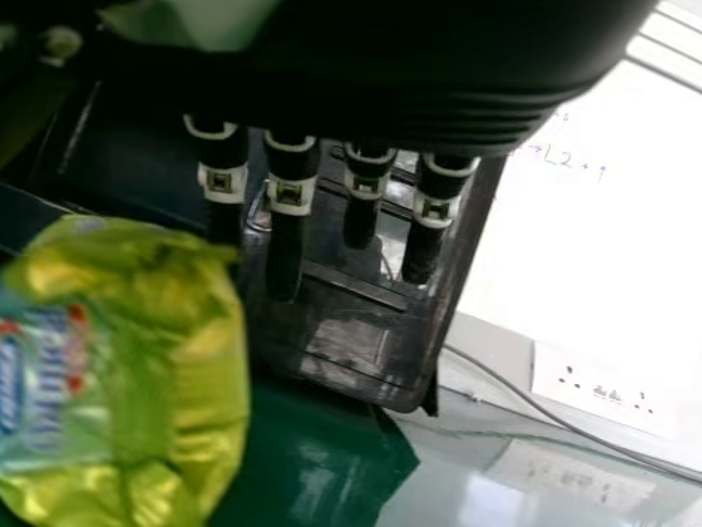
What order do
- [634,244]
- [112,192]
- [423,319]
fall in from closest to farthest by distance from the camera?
[423,319], [112,192], [634,244]

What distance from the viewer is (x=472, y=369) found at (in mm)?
687

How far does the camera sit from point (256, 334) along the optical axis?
0.262 meters

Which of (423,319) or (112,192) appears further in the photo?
(112,192)

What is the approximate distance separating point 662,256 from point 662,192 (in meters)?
0.099

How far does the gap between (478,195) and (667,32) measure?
2.451 feet

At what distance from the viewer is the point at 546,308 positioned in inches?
28.92

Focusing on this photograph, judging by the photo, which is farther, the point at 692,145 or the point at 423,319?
the point at 692,145

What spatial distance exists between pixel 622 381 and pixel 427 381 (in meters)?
0.557

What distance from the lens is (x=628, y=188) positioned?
2.508ft

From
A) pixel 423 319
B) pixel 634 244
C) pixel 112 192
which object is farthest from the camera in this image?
pixel 634 244

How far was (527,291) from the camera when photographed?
2.423 feet

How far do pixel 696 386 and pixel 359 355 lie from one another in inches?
27.02

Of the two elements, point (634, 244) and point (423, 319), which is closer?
point (423, 319)

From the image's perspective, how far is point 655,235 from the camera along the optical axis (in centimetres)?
75.7

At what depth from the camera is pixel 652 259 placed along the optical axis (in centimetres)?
75.2

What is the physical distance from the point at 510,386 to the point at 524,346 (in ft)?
0.193

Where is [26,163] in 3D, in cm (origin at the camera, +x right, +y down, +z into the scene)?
(-34.4, -10.7, 52.7)

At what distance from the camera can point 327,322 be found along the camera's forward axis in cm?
26.5

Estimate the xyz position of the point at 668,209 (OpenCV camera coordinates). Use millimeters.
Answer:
(481, -83, 763)

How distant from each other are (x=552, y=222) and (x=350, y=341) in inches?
22.63

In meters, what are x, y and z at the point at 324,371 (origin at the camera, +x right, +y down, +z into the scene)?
(-0.012, 0.052, 0.263)

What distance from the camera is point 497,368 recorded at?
69.0 centimetres
